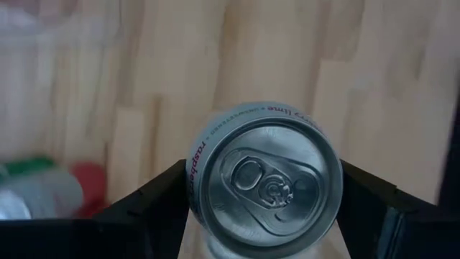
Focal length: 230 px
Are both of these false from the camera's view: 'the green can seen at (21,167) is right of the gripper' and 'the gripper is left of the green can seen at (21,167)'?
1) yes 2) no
1
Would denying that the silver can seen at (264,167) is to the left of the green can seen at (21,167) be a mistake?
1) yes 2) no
2
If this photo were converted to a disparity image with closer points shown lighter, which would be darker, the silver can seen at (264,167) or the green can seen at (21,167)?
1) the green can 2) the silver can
1
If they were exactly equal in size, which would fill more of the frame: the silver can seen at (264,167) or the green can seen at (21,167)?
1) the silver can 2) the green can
1
